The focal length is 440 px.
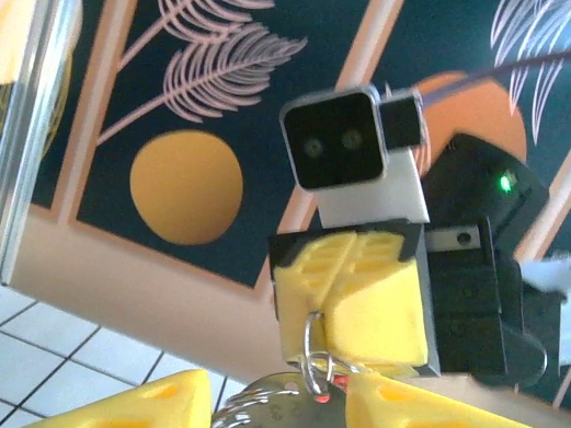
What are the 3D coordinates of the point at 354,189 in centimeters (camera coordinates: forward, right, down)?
(20.5, 3.2, -1.1)

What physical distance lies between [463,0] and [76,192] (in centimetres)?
63.1

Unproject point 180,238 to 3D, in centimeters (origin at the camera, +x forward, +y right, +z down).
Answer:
(68.7, -16.8, 3.9)

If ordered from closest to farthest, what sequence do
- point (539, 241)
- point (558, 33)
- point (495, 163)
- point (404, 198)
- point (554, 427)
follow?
point (404, 198) < point (495, 163) < point (558, 33) < point (539, 241) < point (554, 427)

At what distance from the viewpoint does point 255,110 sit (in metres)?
0.646

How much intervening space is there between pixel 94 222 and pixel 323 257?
24.25 inches

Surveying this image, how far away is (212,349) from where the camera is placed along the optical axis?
715 mm

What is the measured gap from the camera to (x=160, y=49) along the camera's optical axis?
633 mm

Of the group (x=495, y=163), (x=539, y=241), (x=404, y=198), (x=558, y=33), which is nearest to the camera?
(x=404, y=198)

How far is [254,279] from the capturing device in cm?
69.6

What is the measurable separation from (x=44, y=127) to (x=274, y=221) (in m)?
0.379

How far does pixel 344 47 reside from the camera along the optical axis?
624 millimetres

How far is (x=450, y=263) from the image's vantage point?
0.194 metres

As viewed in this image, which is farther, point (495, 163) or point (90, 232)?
point (90, 232)

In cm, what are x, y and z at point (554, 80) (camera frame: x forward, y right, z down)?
(62.4, 37.7, -18.7)

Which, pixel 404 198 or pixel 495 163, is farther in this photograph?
pixel 495 163

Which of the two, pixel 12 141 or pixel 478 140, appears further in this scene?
pixel 12 141

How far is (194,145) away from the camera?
65.9 cm

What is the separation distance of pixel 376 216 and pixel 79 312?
658 mm

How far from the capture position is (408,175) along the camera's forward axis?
201 mm

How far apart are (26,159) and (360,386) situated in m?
0.706

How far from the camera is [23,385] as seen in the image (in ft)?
1.515

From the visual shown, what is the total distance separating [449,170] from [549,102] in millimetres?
479
